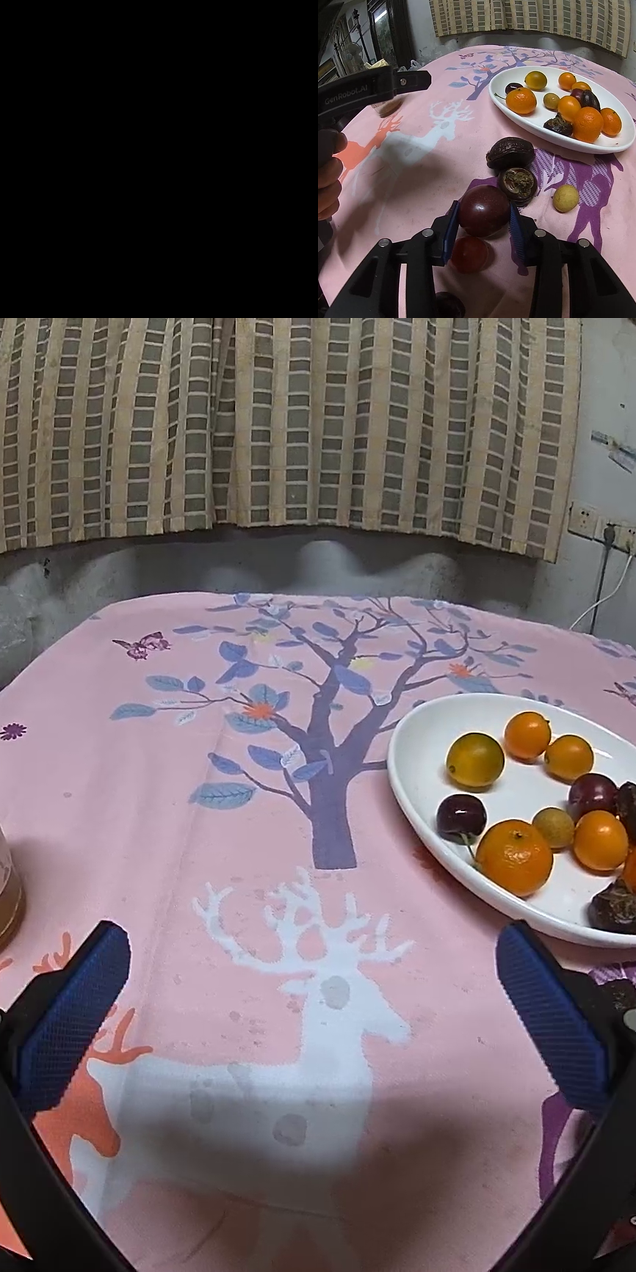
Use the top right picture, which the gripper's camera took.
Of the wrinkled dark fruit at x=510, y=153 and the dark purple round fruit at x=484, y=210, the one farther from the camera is the wrinkled dark fruit.
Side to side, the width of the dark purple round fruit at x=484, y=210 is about 3.8 cm.
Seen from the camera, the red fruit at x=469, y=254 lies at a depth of 9.2 cm.
